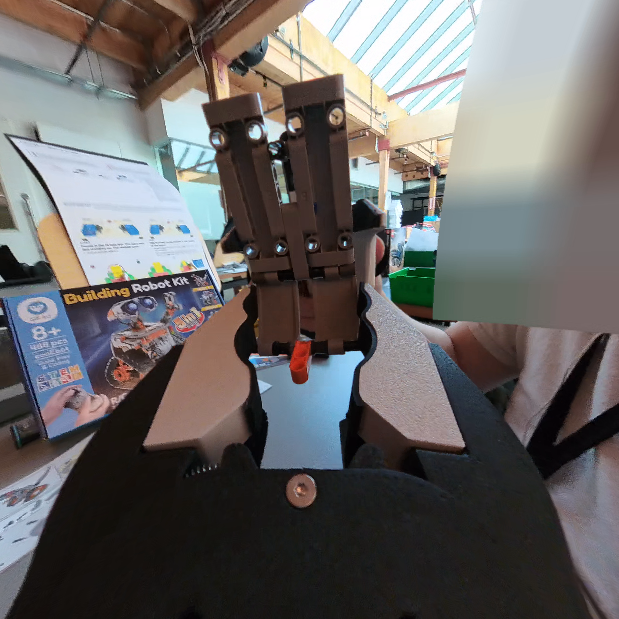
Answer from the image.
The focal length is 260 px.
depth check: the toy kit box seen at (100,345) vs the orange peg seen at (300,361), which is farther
The toy kit box
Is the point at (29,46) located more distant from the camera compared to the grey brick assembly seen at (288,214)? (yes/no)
Yes
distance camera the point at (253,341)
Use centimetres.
About 11 centimetres
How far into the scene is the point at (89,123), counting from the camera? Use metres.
About 3.57 metres
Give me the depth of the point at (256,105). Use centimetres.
About 10 centimetres
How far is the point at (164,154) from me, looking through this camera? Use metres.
About 4.14 metres
